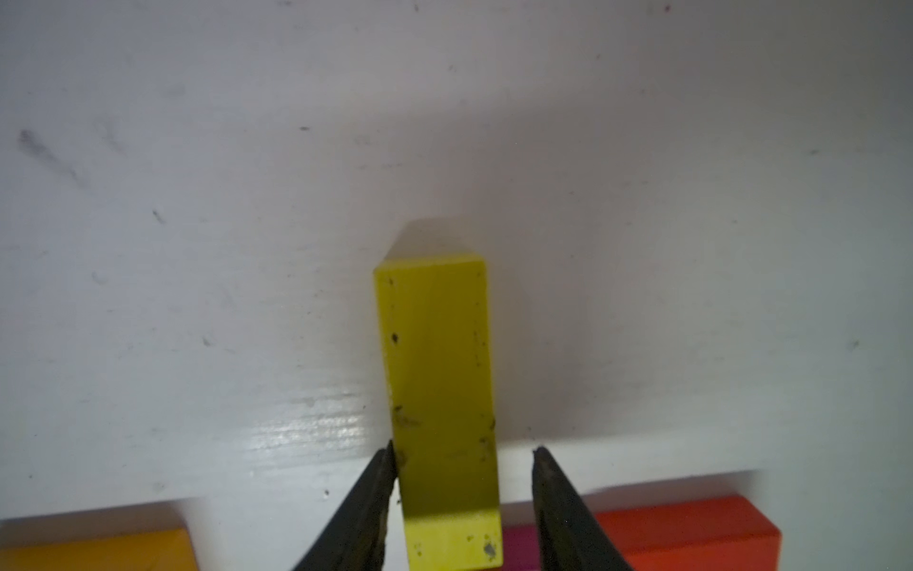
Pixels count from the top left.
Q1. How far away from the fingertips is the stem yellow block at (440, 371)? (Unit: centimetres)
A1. around 3.1 centimetres

